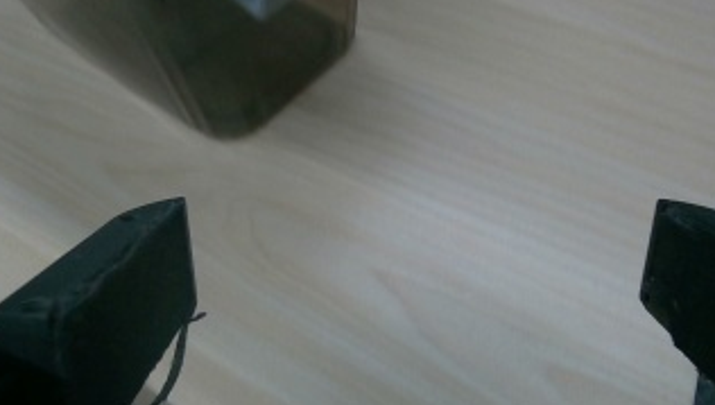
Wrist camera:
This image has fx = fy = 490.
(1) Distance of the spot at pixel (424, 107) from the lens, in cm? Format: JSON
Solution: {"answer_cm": 28.8}
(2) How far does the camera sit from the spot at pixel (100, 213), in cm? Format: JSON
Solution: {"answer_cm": 25.7}
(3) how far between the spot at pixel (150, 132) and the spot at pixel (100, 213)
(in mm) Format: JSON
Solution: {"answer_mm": 56}
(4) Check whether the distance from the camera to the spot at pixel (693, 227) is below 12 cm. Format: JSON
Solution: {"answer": true}
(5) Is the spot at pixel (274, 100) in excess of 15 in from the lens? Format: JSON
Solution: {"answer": false}
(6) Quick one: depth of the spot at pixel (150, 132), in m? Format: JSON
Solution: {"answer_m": 0.285}
